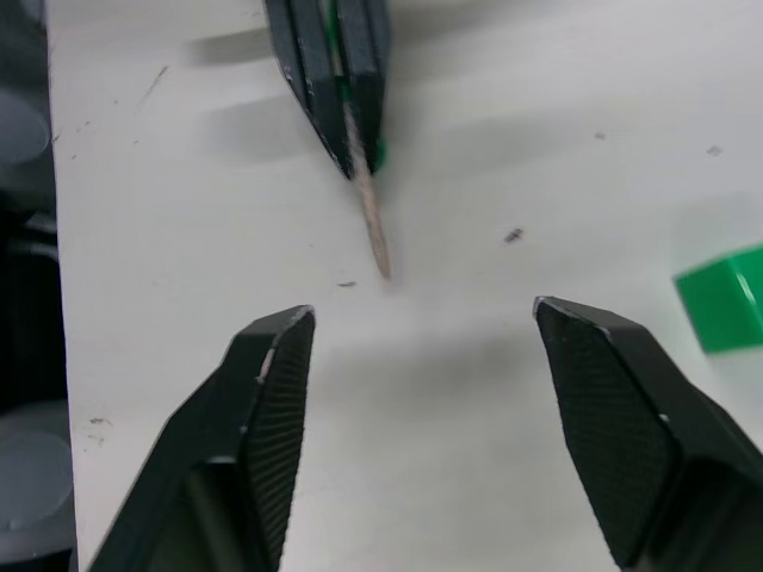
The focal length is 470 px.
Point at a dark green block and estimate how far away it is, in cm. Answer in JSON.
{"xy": [721, 292], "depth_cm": 14.2}
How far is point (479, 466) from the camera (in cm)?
12.0
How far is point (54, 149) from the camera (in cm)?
18.3
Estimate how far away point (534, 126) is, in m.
0.18
